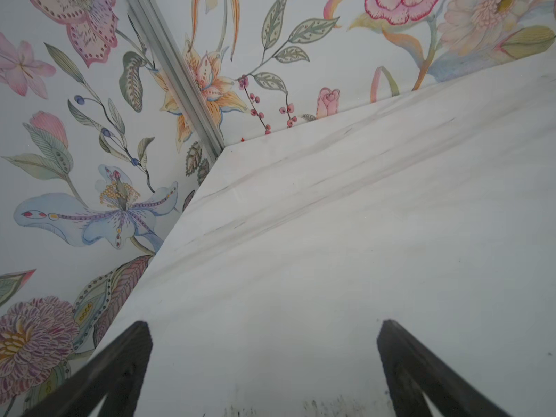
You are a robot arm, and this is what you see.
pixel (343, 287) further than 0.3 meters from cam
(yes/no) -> no
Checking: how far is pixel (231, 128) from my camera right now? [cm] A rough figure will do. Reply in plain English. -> From the viewpoint of this photo, pixel (231, 128) is 55 centimeters away.
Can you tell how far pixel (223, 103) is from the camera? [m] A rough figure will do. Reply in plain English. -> The distance between the lens and pixel (223, 103) is 0.52 meters.
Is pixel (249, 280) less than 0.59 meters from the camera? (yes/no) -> yes
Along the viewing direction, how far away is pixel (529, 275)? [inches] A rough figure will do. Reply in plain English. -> The distance between the lens and pixel (529, 275) is 6 inches.
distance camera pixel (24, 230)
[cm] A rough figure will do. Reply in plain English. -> Pixel (24, 230) has a depth from the camera of 25 centimeters.
